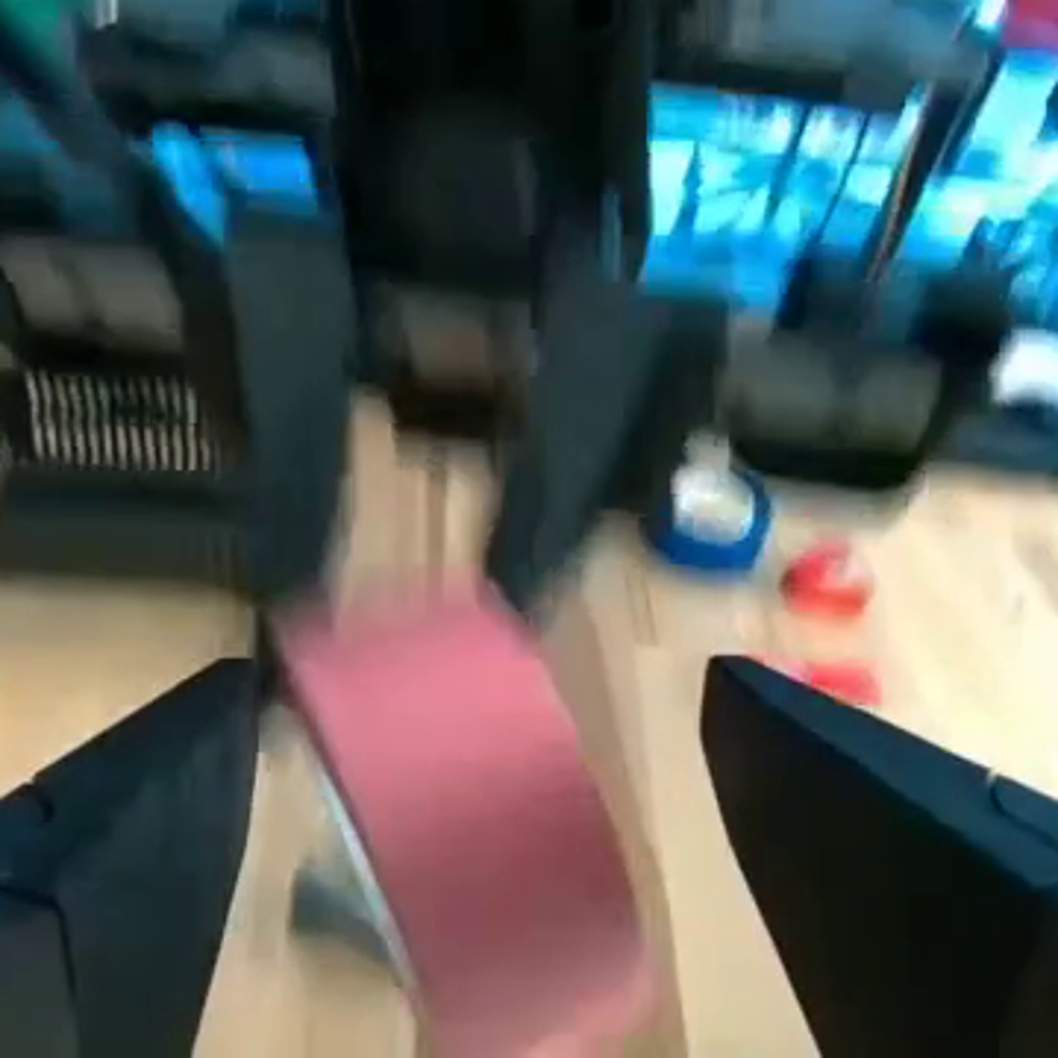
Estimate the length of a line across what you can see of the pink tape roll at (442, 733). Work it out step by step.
True size ≈ 2.5 cm
Edge pixels: (372, 865), (592, 781)
Size in pixels = sqrt((592 - 372)^2 + (865 - 781)^2) = 235 px
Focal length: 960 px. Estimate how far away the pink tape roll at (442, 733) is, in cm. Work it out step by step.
Depth = focal length * true size / size in pixels = 960 * 2.5 / 235 = 10.2 cm
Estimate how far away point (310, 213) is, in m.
0.165
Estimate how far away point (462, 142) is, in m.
0.169
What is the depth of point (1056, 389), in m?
0.631
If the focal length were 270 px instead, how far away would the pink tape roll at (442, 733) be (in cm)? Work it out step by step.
Depth = focal length * true size / size in pixels = 270 * 2.5 / 235 = 2.9 cm
